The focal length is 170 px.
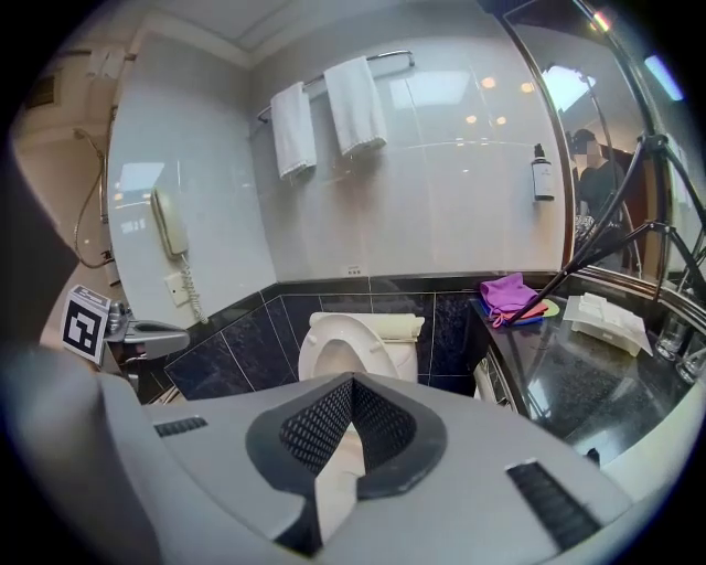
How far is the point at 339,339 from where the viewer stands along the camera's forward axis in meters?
0.489

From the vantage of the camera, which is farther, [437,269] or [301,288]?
[301,288]

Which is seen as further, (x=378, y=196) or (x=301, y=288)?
(x=301, y=288)

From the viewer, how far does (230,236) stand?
536mm

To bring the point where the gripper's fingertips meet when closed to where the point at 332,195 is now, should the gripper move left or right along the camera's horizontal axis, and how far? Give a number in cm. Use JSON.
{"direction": "left", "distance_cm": 6.8}

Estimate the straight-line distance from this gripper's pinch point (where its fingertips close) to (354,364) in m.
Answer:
0.430

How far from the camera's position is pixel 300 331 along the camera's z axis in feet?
2.760

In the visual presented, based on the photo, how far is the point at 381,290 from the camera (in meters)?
0.603

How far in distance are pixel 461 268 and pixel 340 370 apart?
1.699 ft

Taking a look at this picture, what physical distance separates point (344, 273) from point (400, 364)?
37.8 centimetres

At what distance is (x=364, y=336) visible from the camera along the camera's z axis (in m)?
0.460

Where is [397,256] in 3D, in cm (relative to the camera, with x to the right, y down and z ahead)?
(14.6, -10.4, 54.0)

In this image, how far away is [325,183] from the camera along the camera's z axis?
0.525 metres

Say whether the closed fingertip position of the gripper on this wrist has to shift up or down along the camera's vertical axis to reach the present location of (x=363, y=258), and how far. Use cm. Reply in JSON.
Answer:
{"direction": "up", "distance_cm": 15.6}

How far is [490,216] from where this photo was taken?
39.4cm

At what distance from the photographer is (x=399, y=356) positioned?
0.499 m

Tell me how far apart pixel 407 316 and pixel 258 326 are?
2.012 feet

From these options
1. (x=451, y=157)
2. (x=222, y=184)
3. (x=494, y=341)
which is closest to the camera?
(x=494, y=341)

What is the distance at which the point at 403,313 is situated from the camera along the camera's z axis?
0.608 metres

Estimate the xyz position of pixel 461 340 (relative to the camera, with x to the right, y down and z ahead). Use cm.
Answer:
(41.6, 20.4, 56.3)

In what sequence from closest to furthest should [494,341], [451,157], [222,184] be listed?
[494,341]
[451,157]
[222,184]

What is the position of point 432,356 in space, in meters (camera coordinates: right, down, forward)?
(0.330, 0.290, 0.630)

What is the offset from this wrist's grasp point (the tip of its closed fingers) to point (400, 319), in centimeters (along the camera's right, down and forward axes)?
(16.6, 5.5, 44.0)

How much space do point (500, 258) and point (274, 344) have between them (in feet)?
3.195

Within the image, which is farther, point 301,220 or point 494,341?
point 301,220

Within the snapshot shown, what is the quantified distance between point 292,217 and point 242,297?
0.378 meters

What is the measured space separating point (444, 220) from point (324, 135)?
498 mm
